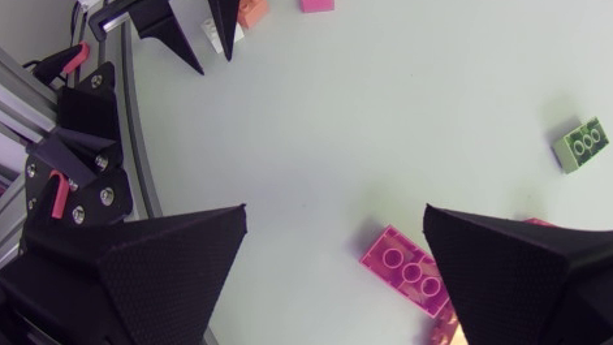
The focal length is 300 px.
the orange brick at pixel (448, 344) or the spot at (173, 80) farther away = spot at (173, 80)
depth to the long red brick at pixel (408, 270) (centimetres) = 17.6
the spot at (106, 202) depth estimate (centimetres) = 18.5
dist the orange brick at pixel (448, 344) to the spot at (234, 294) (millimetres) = 151
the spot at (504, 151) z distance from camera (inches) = 8.0
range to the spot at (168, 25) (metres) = 0.184
